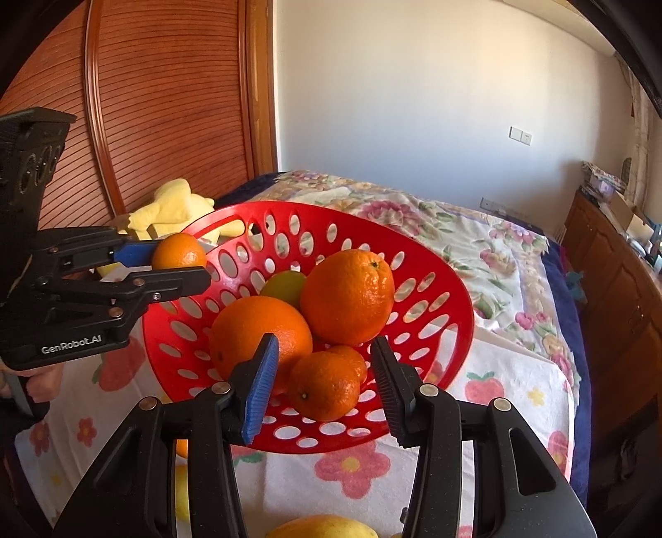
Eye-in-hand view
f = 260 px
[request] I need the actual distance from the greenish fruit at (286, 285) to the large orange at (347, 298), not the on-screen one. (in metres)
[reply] They're about 0.081 metres apart.
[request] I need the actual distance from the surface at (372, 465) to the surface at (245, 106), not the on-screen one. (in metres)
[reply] They're about 1.276 metres apart.
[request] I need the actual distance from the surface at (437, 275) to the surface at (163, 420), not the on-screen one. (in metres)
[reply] They're about 0.203 metres apart.
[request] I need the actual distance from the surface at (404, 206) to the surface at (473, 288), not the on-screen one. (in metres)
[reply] They're about 0.508 metres apart.
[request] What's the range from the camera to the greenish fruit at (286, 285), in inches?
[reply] Somewhere near 9.5 inches.
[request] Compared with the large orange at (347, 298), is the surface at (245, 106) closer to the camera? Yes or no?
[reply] no
